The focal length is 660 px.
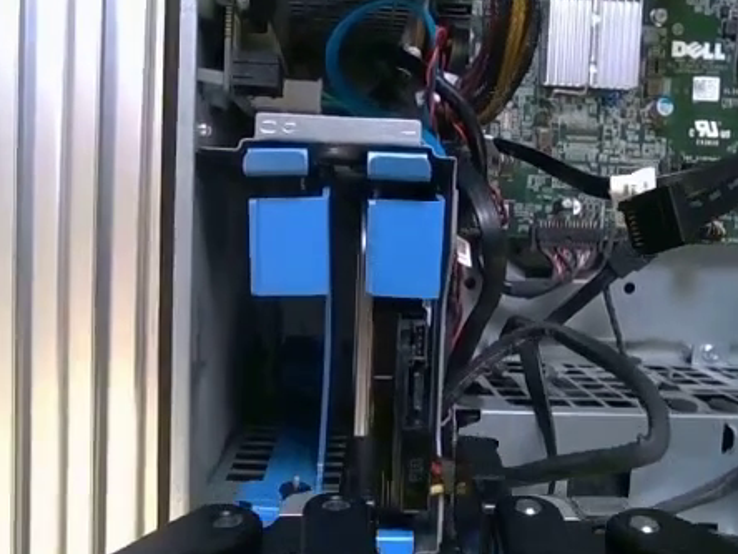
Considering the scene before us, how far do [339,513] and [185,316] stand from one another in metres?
0.072

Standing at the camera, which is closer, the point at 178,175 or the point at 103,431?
the point at 178,175

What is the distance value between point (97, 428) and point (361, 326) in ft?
0.691

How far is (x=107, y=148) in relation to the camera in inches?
12.71

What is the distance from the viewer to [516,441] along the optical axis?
0.791 ft

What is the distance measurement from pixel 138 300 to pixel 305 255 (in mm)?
185

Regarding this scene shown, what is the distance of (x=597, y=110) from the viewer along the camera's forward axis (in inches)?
12.18

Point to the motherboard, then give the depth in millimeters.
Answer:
(698, 55), 309 millimeters

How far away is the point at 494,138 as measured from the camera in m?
0.304

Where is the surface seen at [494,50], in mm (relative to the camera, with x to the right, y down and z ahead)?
(46, -83, 239)

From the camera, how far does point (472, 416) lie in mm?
242

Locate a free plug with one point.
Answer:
(654,215)

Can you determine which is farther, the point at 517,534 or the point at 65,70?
the point at 65,70

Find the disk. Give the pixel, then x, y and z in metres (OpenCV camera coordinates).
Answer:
(404, 248), at (0.010, -0.008, 0.176)

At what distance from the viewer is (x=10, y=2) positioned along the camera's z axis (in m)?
0.314

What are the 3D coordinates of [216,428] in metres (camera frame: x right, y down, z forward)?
(-0.052, 0.051, 0.225)

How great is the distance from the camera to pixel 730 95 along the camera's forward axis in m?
0.312

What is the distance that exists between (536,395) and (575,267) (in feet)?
0.300

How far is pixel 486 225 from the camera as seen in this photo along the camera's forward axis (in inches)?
8.22

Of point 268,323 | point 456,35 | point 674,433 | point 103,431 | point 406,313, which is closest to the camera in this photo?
point 406,313
